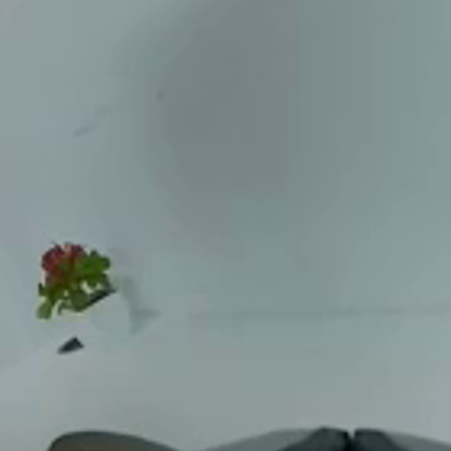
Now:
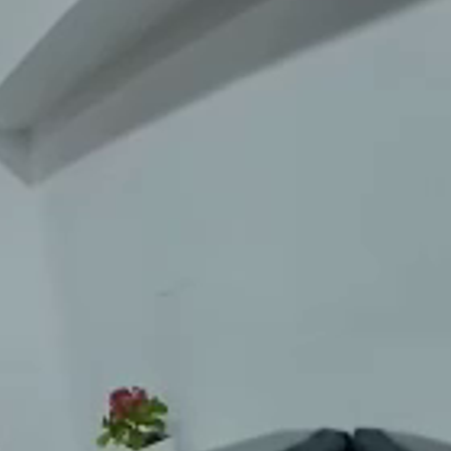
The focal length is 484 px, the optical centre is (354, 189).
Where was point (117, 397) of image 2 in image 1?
[51, 259]
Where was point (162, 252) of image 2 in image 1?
[69, 85]
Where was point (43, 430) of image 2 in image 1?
out of view
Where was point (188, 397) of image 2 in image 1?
[128, 247]
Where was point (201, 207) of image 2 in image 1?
[102, 16]
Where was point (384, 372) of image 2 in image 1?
[343, 150]
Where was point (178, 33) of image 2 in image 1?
out of view
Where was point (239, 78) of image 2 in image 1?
out of view
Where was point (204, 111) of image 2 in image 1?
out of view
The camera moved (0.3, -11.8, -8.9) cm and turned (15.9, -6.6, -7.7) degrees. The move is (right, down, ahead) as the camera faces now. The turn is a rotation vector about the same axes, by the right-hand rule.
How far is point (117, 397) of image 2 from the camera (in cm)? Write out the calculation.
Match in image 1: (51, 259)
Lens distortion: too large to triangulate
Depth ~ 68.3 cm
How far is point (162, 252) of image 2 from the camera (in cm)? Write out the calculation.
Match in image 1: (69, 85)
Lens distortion: too large to triangulate
Depth ~ 77.4 cm
